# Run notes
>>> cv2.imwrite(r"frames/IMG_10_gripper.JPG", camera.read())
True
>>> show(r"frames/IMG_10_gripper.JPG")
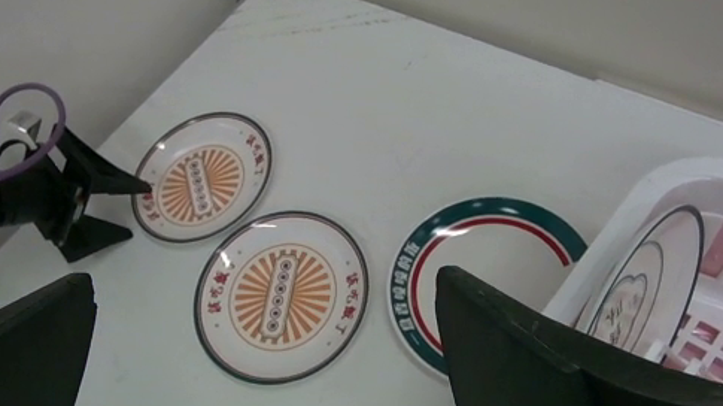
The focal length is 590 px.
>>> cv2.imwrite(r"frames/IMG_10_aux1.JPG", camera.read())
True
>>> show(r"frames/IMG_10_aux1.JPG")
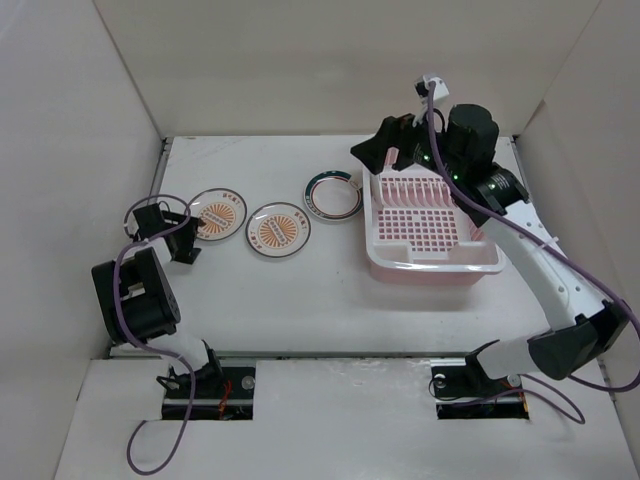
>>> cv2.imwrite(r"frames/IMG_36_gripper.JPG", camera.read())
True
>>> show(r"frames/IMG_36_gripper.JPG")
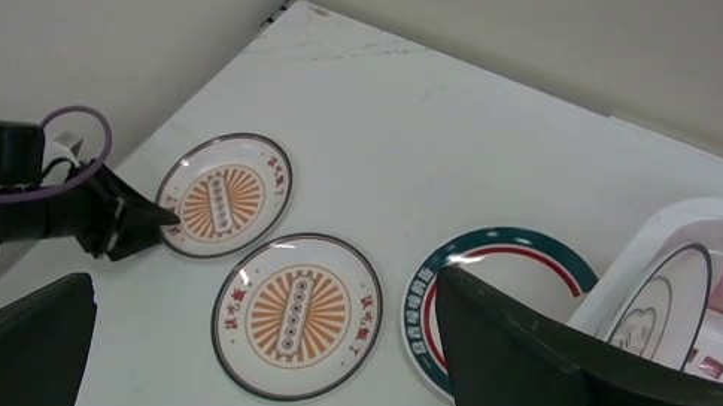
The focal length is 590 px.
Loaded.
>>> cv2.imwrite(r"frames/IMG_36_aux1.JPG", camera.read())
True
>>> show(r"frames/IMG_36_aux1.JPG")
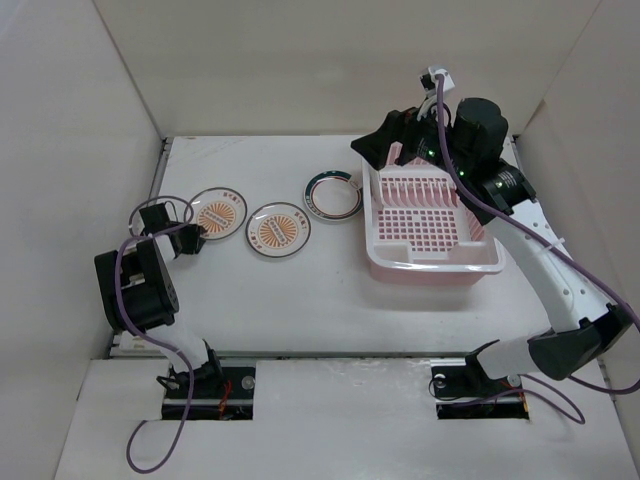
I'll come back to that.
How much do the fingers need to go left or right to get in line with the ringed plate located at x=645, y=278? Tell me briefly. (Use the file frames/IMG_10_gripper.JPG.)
I'd say 240mm right.
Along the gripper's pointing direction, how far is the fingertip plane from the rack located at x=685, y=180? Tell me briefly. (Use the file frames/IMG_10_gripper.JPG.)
Estimated 163mm.
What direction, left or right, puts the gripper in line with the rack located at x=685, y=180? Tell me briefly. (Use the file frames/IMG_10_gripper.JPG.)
Right.
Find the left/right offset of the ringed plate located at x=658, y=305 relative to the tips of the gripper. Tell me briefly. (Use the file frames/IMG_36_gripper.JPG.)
258mm right, approximately.
